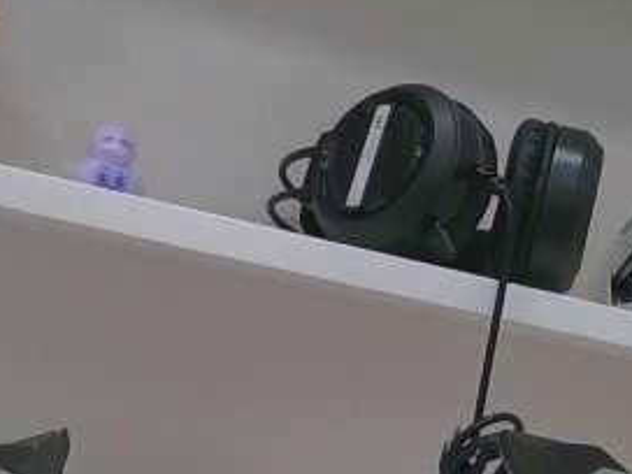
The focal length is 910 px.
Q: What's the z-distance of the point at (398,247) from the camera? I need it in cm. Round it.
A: about 47cm
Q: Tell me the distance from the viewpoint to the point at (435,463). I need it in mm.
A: about 694mm
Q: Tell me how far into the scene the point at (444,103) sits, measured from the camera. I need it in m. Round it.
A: about 0.48m
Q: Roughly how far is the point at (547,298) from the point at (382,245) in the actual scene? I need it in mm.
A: about 86mm
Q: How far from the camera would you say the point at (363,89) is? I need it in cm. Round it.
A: about 69cm
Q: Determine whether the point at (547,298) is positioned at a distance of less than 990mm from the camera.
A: yes
